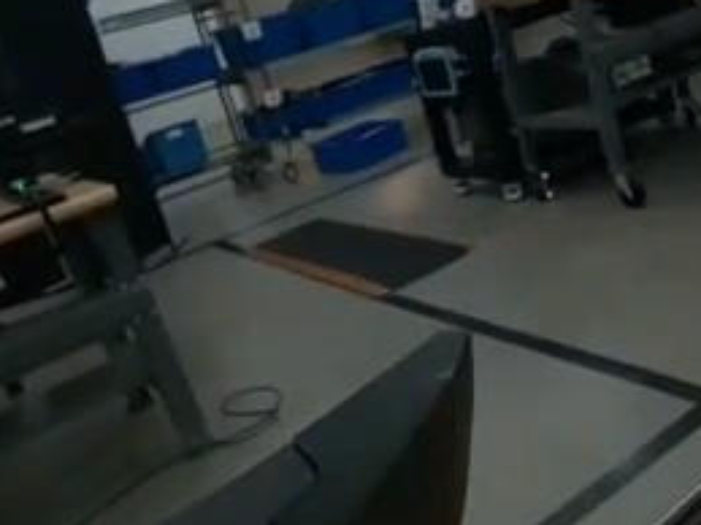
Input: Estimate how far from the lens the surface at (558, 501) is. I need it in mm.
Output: 2029 mm
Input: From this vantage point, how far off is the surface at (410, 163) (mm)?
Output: 5626 mm
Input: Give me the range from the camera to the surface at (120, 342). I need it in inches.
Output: 119.3 in
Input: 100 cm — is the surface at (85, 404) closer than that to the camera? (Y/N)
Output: N
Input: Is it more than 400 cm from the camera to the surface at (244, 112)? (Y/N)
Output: Y
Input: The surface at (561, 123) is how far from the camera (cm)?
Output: 388.4 cm
